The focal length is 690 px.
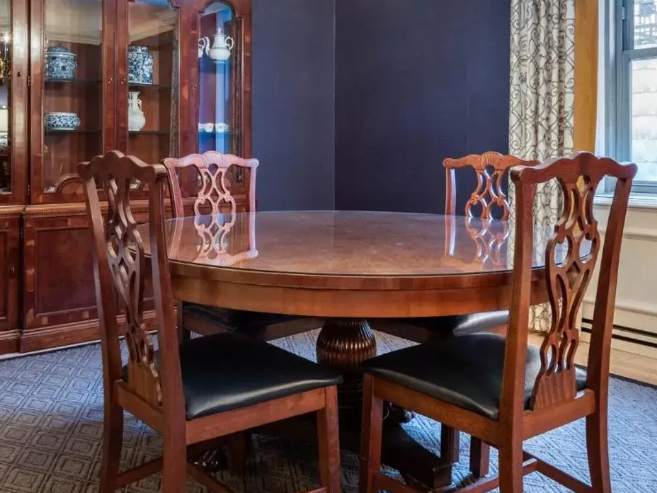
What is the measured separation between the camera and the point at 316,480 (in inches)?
85.7

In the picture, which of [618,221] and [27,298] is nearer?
[618,221]

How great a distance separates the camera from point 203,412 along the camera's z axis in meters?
1.57

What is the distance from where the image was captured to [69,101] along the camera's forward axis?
368 cm

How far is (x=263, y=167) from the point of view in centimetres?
483

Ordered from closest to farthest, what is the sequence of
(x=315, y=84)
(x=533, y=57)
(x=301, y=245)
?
(x=301, y=245) → (x=533, y=57) → (x=315, y=84)

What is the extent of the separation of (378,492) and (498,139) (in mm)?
2597

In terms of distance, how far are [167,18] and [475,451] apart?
3.00m

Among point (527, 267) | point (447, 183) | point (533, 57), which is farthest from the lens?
point (533, 57)

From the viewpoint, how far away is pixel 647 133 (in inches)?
137

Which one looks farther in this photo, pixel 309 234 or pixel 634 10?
pixel 634 10

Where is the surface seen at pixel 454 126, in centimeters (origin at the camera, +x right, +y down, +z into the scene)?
(79, -76, 425)

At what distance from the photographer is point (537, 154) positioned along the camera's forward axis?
3.67 m

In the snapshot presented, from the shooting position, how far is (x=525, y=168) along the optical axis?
139cm

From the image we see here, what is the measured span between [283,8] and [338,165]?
3.92 ft

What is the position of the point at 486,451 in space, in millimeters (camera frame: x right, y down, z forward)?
(461, 590, 2037)

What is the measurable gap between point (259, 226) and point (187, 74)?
1941 mm

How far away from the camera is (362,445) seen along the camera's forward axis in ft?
6.07

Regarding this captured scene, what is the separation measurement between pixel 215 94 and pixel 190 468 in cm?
282

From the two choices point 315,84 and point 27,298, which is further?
point 315,84

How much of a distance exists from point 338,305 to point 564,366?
56 cm

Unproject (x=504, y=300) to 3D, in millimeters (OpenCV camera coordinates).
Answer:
(415, 125, 1622)

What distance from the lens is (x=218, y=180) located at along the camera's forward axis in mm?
3108
